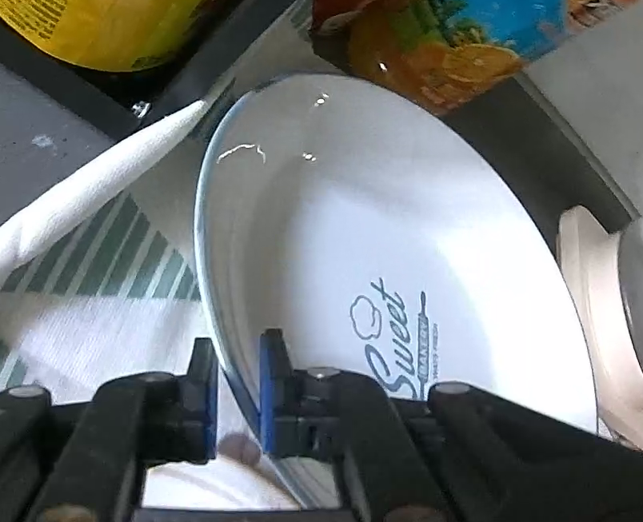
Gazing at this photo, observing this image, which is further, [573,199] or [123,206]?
[573,199]

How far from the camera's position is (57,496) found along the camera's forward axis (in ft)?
0.205

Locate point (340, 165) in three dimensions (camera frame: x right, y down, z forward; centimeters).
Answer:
(0.8, -3.9, 24.3)

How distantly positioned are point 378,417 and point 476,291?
0.628ft

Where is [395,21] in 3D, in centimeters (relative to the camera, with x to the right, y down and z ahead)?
(4.5, -13.4, 31.7)

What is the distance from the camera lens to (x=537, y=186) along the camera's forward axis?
0.444 meters

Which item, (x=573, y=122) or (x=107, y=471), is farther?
(x=573, y=122)

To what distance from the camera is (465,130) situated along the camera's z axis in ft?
1.307

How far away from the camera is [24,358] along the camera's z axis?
18.0 cm

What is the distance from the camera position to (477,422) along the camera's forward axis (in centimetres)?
9.0

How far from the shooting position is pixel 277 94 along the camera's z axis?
0.212 metres

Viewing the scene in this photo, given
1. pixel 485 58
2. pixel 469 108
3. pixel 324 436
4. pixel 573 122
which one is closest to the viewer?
pixel 324 436

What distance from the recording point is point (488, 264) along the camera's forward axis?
27.2 centimetres

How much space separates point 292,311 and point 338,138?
0.249ft

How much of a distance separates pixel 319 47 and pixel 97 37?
17.1 cm

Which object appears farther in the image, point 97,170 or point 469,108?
point 469,108

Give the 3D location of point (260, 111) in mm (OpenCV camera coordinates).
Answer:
(-21, -53, 207)

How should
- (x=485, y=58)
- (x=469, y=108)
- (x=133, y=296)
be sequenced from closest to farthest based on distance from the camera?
(x=133, y=296), (x=485, y=58), (x=469, y=108)

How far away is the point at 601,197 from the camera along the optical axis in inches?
18.80

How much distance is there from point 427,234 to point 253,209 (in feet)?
0.315

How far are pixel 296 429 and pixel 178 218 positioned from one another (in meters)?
0.148

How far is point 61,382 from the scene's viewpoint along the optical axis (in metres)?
0.185

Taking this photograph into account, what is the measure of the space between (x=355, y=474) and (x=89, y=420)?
0.040 meters
